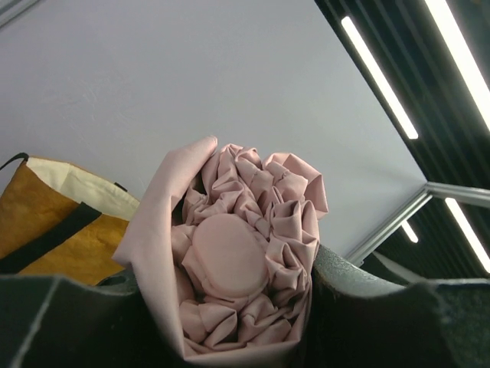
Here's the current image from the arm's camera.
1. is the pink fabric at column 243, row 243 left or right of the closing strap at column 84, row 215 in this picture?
Right
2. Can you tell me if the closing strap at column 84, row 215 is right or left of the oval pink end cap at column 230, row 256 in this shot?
Left
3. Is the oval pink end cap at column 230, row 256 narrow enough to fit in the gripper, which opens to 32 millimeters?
Yep
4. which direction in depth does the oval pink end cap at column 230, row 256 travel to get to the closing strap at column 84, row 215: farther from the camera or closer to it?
Farther
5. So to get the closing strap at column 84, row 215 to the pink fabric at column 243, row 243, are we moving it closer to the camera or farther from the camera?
Closer
